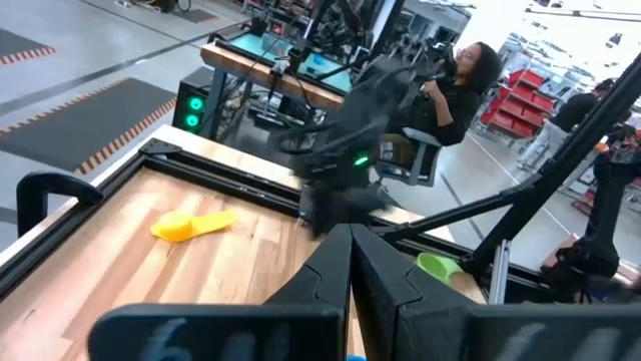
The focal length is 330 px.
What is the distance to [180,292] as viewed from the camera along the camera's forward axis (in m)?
0.42

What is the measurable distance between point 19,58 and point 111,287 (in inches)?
119.99

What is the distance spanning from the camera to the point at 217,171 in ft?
2.16

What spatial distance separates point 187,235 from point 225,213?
0.09 metres

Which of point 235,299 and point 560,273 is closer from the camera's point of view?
point 235,299

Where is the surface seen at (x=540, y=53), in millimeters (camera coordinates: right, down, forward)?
(3513, -2089, 5177)

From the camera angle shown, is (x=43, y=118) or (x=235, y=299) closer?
(x=235, y=299)

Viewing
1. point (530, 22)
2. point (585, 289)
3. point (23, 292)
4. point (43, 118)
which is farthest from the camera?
point (530, 22)

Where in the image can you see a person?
(463, 85)

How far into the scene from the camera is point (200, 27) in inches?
205.87

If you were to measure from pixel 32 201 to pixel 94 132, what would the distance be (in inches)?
76.84

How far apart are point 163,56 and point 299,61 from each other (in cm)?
272.0

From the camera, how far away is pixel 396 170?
212.7 centimetres

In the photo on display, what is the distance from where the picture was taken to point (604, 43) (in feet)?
15.70

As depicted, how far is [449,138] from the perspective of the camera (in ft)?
6.14

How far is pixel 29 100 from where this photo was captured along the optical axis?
205.5 centimetres

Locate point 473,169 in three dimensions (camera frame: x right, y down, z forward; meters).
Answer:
(2.094, -0.185, 4.494)

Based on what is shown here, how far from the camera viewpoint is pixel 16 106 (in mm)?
1961
